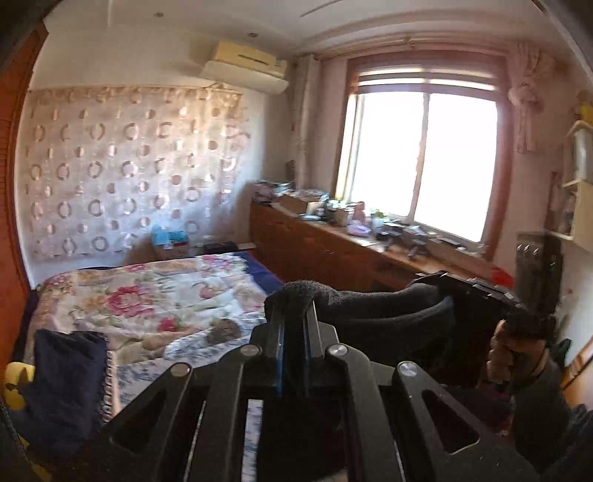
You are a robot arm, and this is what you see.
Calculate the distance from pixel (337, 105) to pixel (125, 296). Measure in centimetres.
Looks like 221.1 centimetres.
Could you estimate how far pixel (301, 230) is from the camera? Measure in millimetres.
About 1828 millimetres from the camera.
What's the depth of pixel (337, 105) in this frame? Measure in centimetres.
I'd say 180.8 centimetres.
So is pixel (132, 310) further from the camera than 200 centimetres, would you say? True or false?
False.
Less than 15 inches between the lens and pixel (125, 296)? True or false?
False.
